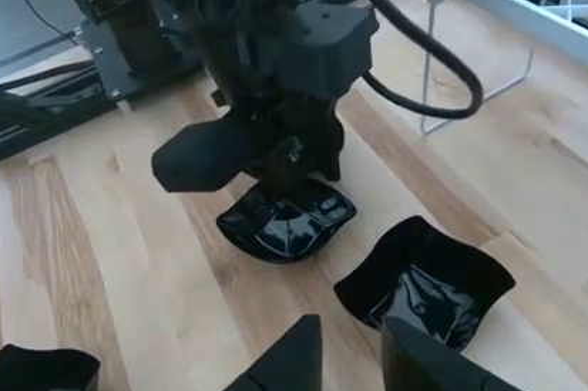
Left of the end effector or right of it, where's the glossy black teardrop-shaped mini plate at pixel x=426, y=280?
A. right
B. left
A. right

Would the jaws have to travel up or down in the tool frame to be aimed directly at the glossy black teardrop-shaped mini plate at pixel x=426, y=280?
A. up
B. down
B. down

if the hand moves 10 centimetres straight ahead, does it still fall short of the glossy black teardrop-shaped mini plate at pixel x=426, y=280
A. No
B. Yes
B. Yes

